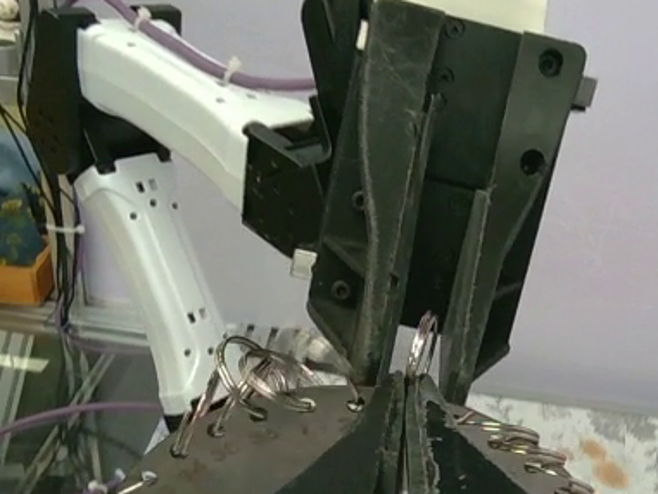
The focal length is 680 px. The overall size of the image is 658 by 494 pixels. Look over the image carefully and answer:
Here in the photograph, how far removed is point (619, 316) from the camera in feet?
2.665

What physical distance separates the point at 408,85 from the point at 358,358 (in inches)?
3.32

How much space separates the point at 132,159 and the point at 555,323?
553 mm

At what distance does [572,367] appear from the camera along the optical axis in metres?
0.854

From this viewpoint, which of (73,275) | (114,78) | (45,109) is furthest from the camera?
(73,275)

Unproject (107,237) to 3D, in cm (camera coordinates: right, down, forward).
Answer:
(-16.3, -0.6, 52.9)

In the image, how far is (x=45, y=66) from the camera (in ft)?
1.569

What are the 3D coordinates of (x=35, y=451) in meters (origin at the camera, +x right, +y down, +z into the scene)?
(-0.279, 0.197, 0.666)

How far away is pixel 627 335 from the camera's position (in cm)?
82.4

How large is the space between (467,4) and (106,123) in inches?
13.61

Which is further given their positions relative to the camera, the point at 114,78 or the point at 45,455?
the point at 45,455

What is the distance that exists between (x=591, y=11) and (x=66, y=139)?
499 mm

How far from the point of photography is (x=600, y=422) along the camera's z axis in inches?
30.40

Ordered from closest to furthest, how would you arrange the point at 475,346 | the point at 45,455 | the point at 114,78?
the point at 475,346 → the point at 114,78 → the point at 45,455

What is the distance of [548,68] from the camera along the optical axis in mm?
201

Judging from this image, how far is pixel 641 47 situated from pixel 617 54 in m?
0.025

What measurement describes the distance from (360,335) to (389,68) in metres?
0.083

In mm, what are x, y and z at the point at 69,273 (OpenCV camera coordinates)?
(-307, 34, 848)

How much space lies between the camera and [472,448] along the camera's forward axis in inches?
3.79

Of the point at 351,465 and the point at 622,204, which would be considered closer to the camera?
the point at 351,465

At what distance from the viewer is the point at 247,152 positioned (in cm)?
36.3

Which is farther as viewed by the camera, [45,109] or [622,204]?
[622,204]

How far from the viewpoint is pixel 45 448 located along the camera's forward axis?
67.2cm
